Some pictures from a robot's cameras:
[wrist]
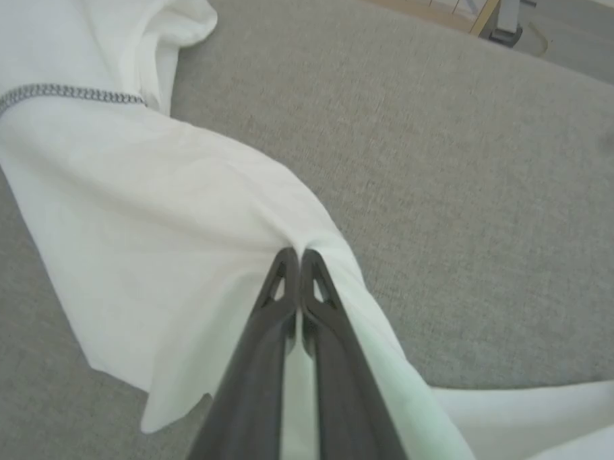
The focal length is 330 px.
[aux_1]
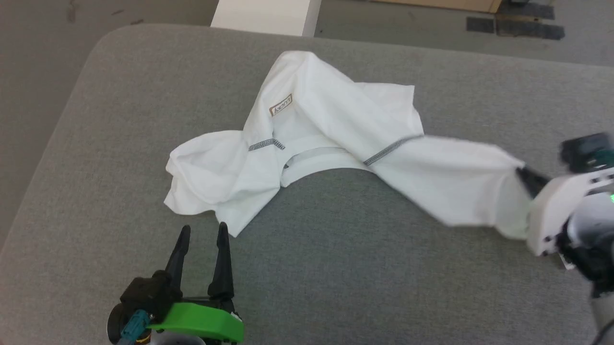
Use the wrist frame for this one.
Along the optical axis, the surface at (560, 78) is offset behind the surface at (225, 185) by 104 mm.
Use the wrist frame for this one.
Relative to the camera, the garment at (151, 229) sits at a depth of 136 mm.
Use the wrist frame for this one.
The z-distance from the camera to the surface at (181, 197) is 132 mm.
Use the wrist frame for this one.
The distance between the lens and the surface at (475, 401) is 143 mm.
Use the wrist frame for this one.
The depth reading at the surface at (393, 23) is 244 mm.
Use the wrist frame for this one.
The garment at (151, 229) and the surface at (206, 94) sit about 102 mm from each other.
